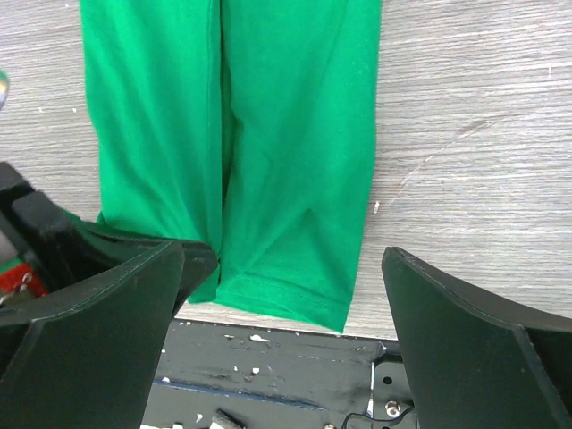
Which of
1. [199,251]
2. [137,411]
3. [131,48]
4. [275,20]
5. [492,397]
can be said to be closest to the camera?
[492,397]

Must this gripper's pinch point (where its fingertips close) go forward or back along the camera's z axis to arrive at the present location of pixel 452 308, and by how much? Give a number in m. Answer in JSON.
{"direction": "back", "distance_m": 0.061}

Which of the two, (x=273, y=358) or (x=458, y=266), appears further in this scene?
(x=273, y=358)

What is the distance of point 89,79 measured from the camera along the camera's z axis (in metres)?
0.256

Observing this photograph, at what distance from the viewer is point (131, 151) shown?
0.258m

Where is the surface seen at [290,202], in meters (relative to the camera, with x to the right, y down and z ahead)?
(0.002, -0.008, 0.232)

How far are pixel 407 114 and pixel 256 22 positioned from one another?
0.374 ft

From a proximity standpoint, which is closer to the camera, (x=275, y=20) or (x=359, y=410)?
(x=275, y=20)

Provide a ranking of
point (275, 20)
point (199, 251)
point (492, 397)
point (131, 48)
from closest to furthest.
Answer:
point (492, 397) → point (199, 251) → point (275, 20) → point (131, 48)

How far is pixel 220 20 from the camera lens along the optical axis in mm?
232

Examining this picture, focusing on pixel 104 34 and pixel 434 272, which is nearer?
pixel 434 272

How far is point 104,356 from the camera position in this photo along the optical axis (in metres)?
0.088

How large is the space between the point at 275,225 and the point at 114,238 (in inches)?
4.05

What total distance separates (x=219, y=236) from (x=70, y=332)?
6.98 inches

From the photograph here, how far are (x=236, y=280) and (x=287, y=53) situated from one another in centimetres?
16.2

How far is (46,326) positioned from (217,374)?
0.249 metres

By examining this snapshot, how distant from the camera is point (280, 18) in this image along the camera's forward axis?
0.223 metres

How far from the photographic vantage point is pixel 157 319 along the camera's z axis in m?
0.124

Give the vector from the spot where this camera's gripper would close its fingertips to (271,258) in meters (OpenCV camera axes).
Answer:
(-0.009, 0.014, 0.100)

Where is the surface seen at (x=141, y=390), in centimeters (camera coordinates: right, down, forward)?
(-4.7, 5.6, 11.1)

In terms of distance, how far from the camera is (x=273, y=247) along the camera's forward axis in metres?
0.243

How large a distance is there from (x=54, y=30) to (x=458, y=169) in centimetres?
31.9

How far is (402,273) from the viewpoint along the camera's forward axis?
4.97 inches

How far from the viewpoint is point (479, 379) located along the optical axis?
0.076 meters

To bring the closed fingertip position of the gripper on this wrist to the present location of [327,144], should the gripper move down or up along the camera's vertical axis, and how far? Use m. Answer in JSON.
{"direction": "up", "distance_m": 0.063}

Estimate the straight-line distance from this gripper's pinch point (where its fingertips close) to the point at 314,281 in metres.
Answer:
0.100

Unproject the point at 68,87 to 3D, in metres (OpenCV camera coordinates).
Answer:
(-0.177, -0.102, 0.279)
